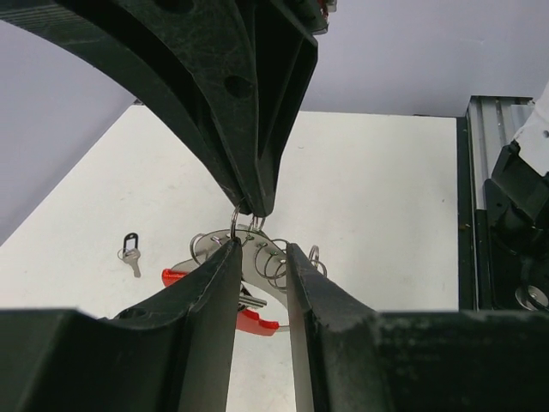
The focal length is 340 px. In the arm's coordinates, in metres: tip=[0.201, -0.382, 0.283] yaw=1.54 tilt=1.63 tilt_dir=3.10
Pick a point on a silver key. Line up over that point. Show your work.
Silver key: at (130, 257)
Where the gripper would land: (261, 248)
Gap right in the picture ≈ -0.256 m
Gap up in the picture ≈ 0.196 m, ignoring height (the point only appears below the landing spot because of the viewpoint)
Picture right, in the arm's axes = (cos(yaw), sin(yaw)) = (cos(1.54), sin(1.54)) = (0.031, 1.000)
Picture up, in the arm's axes = (-sin(yaw), cos(yaw)) = (-1.000, 0.031)
Move = gap right × picture right + gap up × picture up = -0.256 × (0.031, 1.000) + 0.196 × (-1.000, 0.031) = (-0.204, -0.250) m
Goal = tip + move = (0.201, -0.382) + (-0.204, -0.250) = (-0.003, -0.632) m
Distance to move = √((-0.204)² + (-0.250)²) = 0.323 m
Lined up to begin with (within 0.02 m)? 0.323 ≥ 0.02, so no
